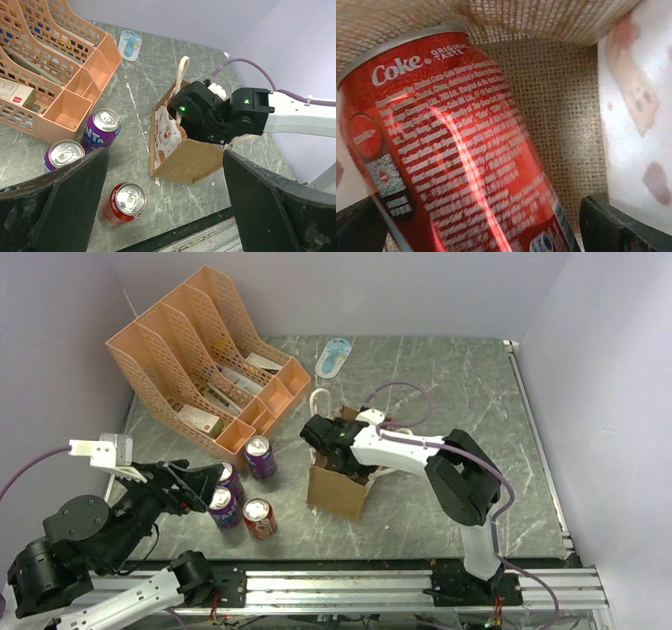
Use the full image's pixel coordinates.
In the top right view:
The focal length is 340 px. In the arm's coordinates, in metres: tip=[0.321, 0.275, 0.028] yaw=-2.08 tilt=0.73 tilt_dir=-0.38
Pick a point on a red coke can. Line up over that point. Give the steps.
Red coke can: at (465, 207)
Spot straight below the gripper: (490, 199)
Error right in the image ≈ -0.002 m
Error up in the image ≈ 0.010 m (as if seen from straight overhead; perspective puts the point's pixel below the landing spot)
Image right, in the arm's axes = (cos(yaw), sin(yaw)) = (cos(-2.08), sin(-2.08)) = (-0.487, -0.873)
Image up, in the arm's axes = (-sin(yaw), cos(yaw)) = (0.873, -0.487)
Move = error right * image right + error up * image up = -0.002 * (-0.487, -0.873) + 0.010 * (0.873, -0.487) = (0.010, -0.003) m
New position = tip + move = (0.321, 0.275) + (0.010, -0.003) = (0.331, 0.272) m
Distance to move = sqrt(0.010^2 + (-0.003)^2) = 0.010 m
Lined up before the move (within 0.02 m)? 0.010 < 0.02, so yes
